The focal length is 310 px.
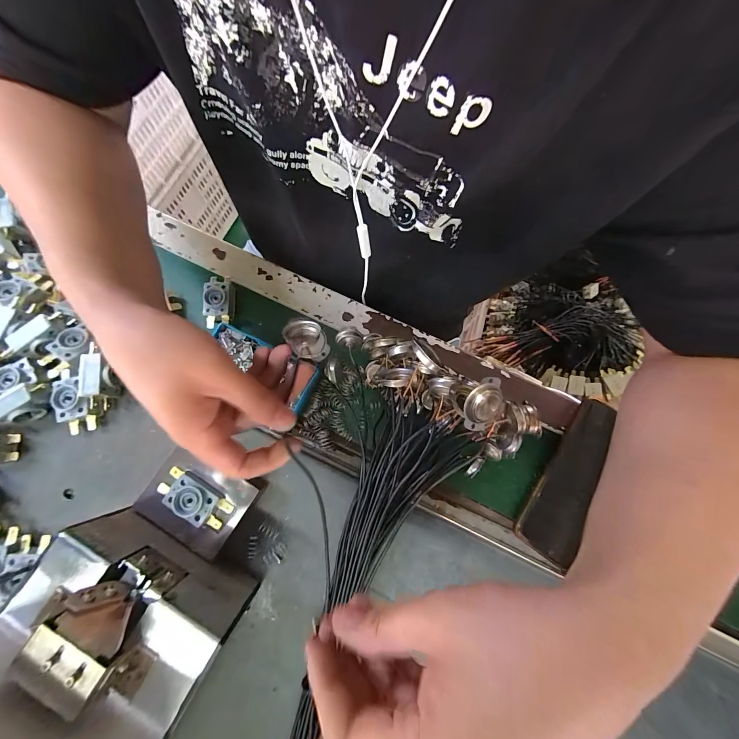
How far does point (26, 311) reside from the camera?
29.2cm

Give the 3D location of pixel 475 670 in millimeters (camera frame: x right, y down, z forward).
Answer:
(42, 119, 123)

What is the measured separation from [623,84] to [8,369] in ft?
1.507

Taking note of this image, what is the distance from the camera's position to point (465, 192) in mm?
204

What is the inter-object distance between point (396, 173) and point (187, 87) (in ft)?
0.519

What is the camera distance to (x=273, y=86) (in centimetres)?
19.6

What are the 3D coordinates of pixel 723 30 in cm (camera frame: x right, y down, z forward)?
(12.3, -11.8, 10.9)

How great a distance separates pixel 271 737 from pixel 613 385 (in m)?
0.710

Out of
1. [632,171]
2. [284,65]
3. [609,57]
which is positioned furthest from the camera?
[284,65]

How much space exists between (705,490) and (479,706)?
5.97 inches

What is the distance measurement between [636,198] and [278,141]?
22.6cm

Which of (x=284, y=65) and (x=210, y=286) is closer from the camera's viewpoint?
(x=284, y=65)

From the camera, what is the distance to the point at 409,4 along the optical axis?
13.9 cm

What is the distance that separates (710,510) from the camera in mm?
154

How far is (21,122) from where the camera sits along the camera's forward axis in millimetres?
206

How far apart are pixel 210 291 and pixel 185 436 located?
0.202 m

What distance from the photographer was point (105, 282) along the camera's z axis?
0.179 m

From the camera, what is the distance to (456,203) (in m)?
0.212

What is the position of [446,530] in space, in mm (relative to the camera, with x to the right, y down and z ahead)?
(70, 147, 285)

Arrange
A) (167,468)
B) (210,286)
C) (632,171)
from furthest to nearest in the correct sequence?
(210,286), (167,468), (632,171)

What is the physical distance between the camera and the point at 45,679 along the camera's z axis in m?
0.163

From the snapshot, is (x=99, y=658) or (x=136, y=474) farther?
(x=136, y=474)

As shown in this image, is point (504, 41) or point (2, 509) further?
point (2, 509)
